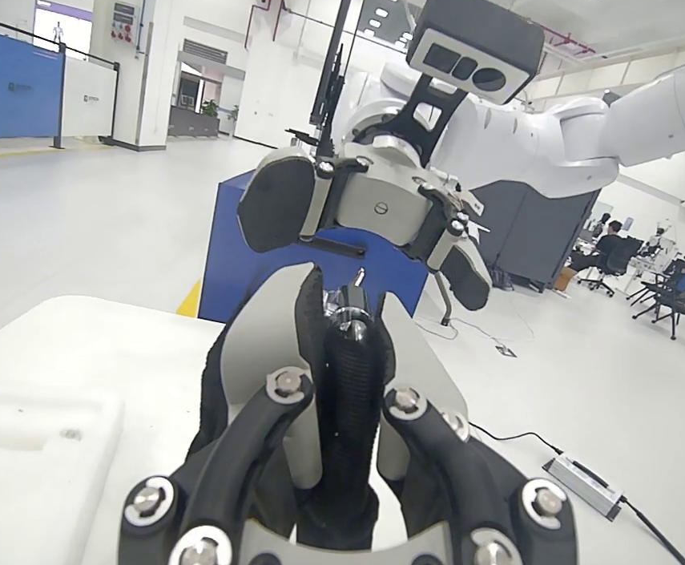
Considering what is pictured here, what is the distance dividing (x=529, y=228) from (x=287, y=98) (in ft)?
16.523

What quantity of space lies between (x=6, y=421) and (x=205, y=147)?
7.262m

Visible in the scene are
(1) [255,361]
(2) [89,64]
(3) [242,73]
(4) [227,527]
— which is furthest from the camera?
(3) [242,73]

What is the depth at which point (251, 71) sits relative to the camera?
708.7 centimetres

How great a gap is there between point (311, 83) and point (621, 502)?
7532 millimetres

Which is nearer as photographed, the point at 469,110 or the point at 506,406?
the point at 469,110

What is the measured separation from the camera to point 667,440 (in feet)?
6.729

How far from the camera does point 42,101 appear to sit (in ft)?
13.656

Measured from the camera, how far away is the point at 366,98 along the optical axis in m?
0.329

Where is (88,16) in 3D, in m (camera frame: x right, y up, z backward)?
(-3.313, 3.475, -4.976)

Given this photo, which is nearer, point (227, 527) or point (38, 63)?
point (227, 527)

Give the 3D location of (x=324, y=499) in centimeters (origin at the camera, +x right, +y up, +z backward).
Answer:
(-0.5, -6.4, -10.8)

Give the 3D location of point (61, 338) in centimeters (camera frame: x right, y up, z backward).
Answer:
(-36.6, -7.2, -49.1)

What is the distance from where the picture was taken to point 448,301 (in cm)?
273.4

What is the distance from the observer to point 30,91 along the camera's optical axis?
395.7cm

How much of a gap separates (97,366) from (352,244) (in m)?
0.425

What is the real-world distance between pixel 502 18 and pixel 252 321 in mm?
207

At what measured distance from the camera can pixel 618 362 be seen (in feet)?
10.186

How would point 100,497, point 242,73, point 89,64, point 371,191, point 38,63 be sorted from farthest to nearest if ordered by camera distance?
point 242,73 > point 89,64 > point 38,63 > point 100,497 > point 371,191

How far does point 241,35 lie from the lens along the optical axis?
6.903 metres

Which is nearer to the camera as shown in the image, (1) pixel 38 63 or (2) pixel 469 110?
(2) pixel 469 110

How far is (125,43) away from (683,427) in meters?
7.049

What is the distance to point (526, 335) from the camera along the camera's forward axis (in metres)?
3.115
